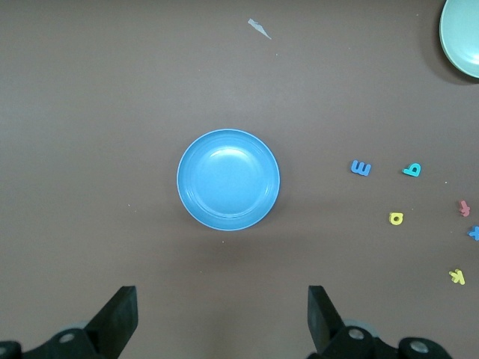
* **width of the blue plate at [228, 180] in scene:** 19.9 centimetres
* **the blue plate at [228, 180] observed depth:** 57.5 centimetres
